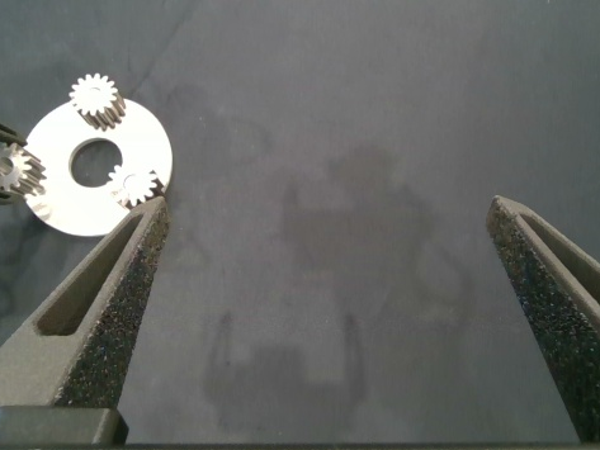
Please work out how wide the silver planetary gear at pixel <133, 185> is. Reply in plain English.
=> The true width of the silver planetary gear at pixel <133, 185> is 2.8 cm.
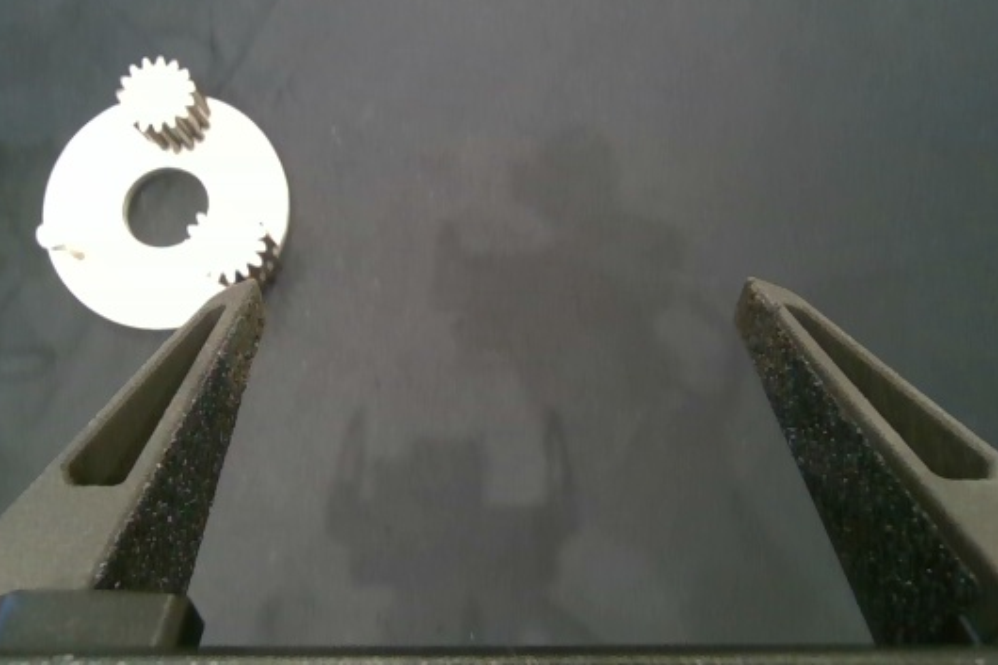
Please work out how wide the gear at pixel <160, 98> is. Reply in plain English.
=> The true width of the gear at pixel <160, 98> is 3.9 cm.
